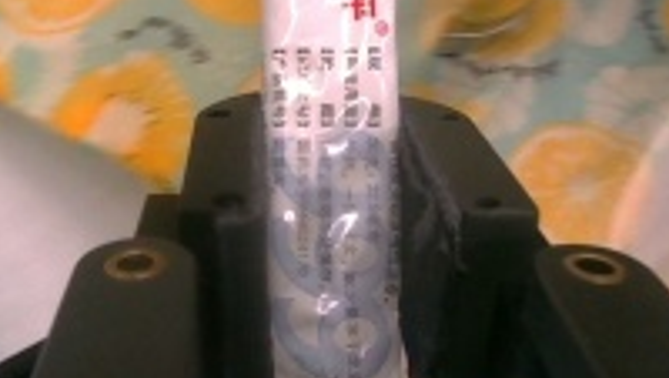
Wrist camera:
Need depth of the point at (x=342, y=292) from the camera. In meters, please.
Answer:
approx. 0.083 m
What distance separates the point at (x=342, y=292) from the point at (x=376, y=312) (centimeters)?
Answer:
approx. 0.5 cm
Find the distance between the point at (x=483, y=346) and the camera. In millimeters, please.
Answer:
approx. 75 mm
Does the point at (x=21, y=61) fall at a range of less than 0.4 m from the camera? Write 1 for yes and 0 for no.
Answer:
1
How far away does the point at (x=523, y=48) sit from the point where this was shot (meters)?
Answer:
approx. 0.283 m
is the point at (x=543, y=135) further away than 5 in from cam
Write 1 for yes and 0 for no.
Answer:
1
